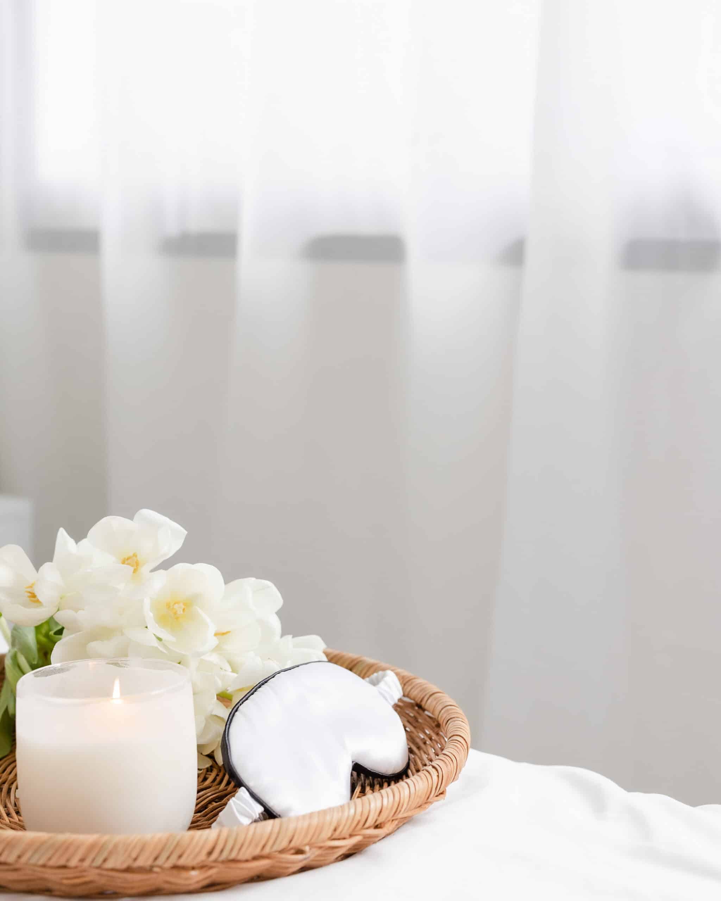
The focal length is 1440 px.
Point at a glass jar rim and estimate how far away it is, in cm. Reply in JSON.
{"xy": [93, 662], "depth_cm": 79.6}
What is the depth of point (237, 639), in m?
0.88
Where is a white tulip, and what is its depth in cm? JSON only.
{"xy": [138, 541], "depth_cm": 87.0}
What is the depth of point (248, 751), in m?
0.78
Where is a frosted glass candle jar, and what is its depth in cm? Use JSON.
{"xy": [105, 748], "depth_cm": 74.3}
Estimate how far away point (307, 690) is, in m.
0.83
